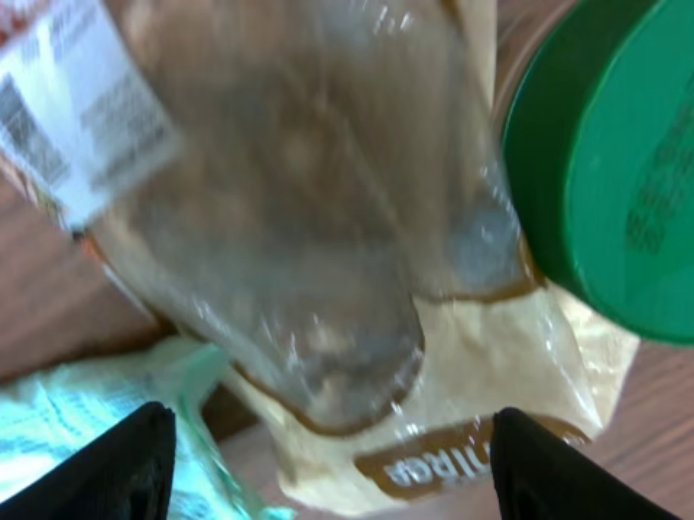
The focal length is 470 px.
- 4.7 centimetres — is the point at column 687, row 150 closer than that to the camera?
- Nope
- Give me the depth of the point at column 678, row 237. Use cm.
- 7.8 centimetres from the camera.
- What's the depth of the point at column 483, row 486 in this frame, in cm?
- It's 20.8 centimetres away.
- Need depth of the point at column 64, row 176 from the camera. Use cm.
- Close to 10.8 centimetres.
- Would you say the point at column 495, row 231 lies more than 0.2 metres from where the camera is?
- Nope
